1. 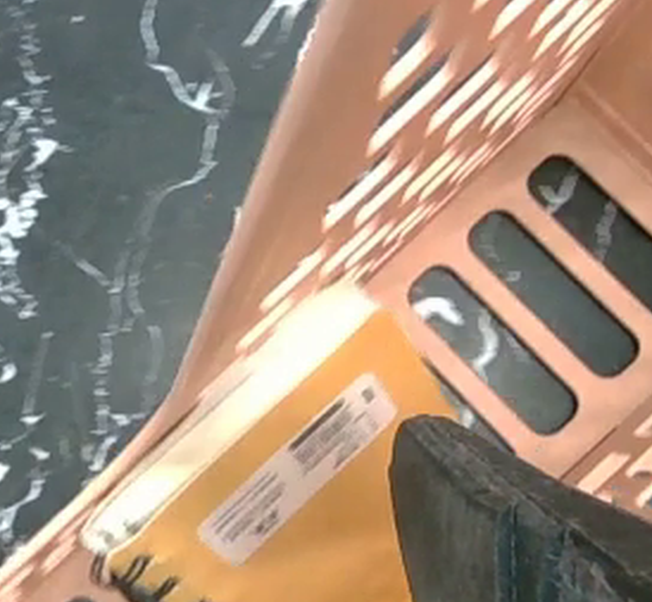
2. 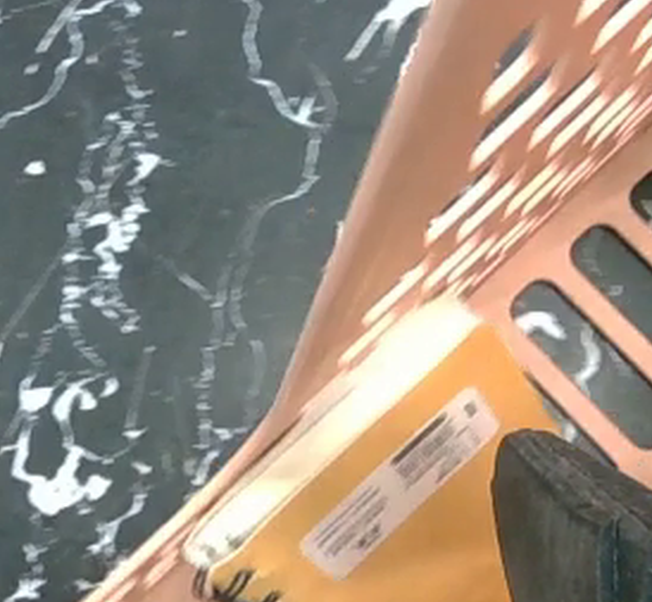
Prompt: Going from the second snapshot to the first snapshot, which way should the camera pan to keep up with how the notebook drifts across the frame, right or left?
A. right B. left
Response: B

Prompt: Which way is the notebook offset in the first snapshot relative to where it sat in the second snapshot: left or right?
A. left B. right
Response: A

